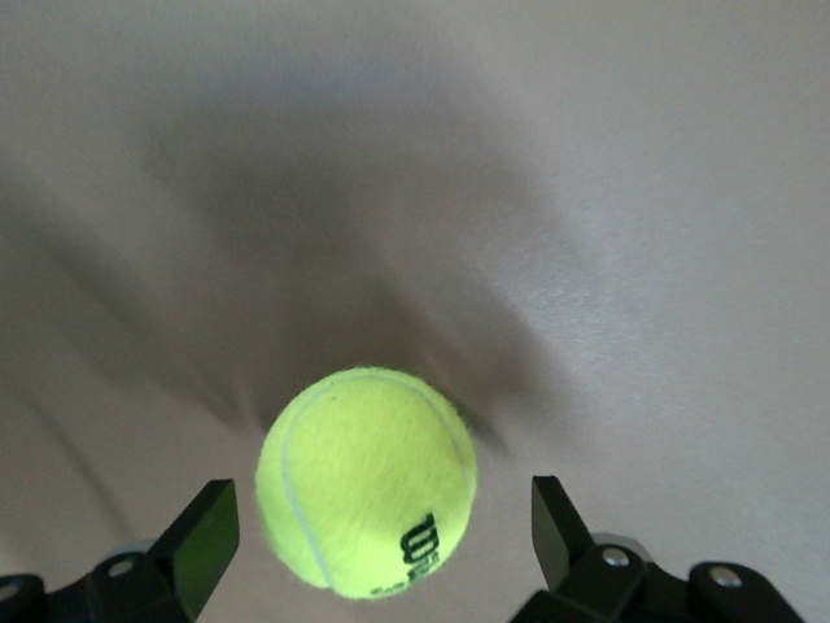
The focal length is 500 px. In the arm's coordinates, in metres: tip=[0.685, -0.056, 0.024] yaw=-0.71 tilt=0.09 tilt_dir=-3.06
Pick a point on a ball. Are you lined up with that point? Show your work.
Ball: pixel (366, 482)
Spot straight below the gripper: (385, 496)
Offset right in the image ≈ 0.001 m
Offset up in the image ≈ 0.027 m
Image right, in the arm's axes = (cos(yaw), sin(yaw)) = (cos(-0.71), sin(-0.71)) = (0.758, -0.652)
Image up, in the arm's axes = (-sin(yaw), cos(yaw)) = (0.652, 0.758)
Move = offset right * image right + offset up * image up = 0.001 * (0.758, -0.652) + 0.027 * (0.652, 0.758) = (0.018, 0.020) m
Goal = tip + move = (0.685, -0.056) + (0.018, 0.020) = (0.703, -0.036) m
Distance to move = sqrt(0.018^2 + 0.020^2) = 0.027 m
Lined up (within 0.02 m)? 0.027 >= 0.02, so no
